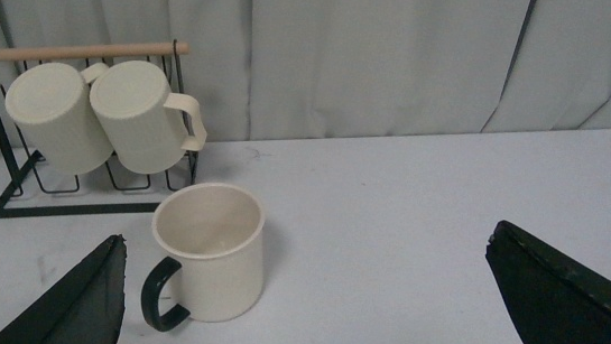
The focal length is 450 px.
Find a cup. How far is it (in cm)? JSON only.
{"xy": [209, 224], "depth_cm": 43.6}
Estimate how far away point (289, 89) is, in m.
0.579
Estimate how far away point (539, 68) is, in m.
0.564
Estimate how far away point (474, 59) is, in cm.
55.6
